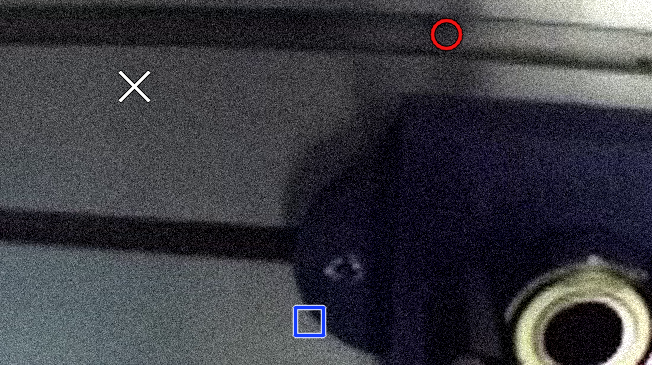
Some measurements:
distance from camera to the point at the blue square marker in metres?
0.215
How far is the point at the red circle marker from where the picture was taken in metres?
0.189
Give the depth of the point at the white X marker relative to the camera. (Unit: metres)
0.198
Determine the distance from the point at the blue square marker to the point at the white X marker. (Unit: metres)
0.068
